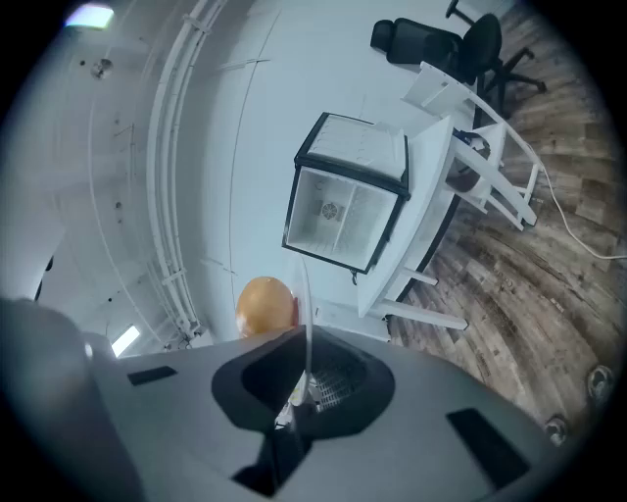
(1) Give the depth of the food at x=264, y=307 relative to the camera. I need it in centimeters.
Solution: 14.1 cm
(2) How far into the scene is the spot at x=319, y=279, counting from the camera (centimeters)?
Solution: 154.0 cm
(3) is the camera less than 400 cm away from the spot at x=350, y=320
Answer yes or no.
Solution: Yes
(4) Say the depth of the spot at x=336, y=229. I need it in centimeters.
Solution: 86.5 cm
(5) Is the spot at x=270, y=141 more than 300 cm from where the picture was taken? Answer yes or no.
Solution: No
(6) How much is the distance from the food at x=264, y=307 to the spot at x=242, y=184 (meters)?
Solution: 1.531 m
